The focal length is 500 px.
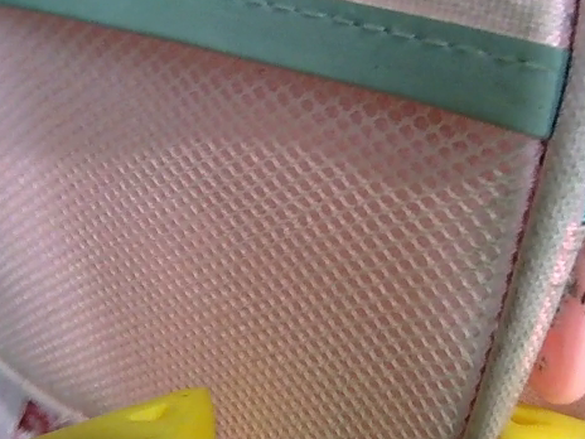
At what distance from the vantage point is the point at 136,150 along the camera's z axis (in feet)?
0.29

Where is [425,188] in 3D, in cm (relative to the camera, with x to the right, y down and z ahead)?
(1.8, -0.4, 6.5)

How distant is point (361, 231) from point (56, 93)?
0.06m

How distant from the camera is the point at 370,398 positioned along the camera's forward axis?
0.08 metres

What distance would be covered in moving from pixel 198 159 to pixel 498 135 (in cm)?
4.6

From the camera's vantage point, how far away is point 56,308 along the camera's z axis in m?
0.11

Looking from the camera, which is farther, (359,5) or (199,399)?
(199,399)

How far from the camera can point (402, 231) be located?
6.8 centimetres

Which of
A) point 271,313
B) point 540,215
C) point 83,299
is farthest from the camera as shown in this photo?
point 83,299

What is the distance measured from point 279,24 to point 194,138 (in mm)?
23

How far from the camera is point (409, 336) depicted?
0.233 feet

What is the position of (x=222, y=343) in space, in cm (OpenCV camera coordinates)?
(-1.2, 2.2, 9.0)

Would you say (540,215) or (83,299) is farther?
(83,299)

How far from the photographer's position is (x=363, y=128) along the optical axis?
6.8 centimetres

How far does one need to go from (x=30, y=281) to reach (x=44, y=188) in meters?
0.02

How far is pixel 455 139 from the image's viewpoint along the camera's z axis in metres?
0.06

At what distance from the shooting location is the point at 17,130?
99 millimetres
